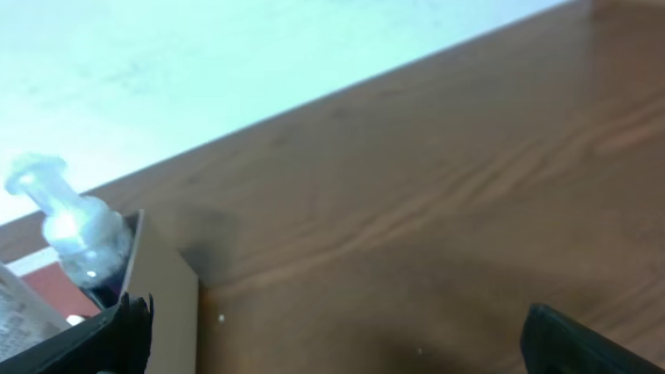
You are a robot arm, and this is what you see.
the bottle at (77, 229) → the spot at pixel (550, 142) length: 39.9 centimeters
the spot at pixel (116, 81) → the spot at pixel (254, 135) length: 19.5 centimeters
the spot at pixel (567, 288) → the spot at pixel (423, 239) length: 10.8 centimeters
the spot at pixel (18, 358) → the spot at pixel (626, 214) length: 34.3 centimeters
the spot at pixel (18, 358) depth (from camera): 6.3 centimeters
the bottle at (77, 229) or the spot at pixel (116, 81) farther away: the spot at pixel (116, 81)
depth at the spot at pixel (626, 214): 27.5 centimeters
